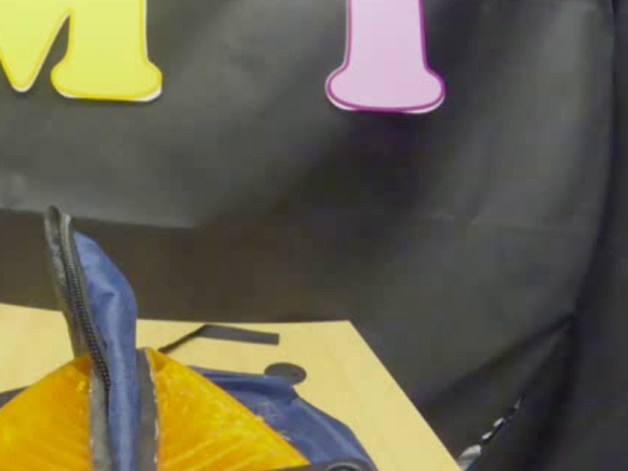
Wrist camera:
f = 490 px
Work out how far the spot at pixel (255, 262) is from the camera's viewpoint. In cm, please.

The camera depth at the spot at pixel (255, 262) is 68.8 cm.

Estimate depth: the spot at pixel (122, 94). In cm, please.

The image puts the spot at pixel (122, 94) at a depth of 56.6 cm.

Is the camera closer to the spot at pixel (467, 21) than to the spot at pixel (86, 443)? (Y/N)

N.

